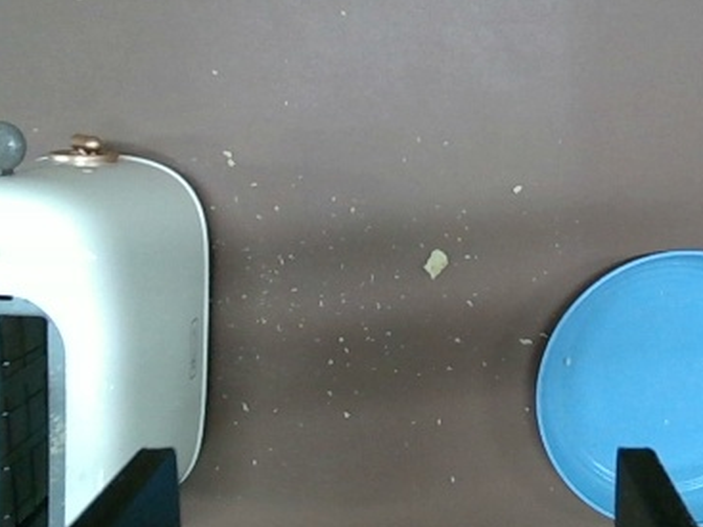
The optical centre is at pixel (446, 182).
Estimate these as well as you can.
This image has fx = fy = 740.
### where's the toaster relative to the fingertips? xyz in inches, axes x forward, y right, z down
(6.9, -6.5, -1.0)

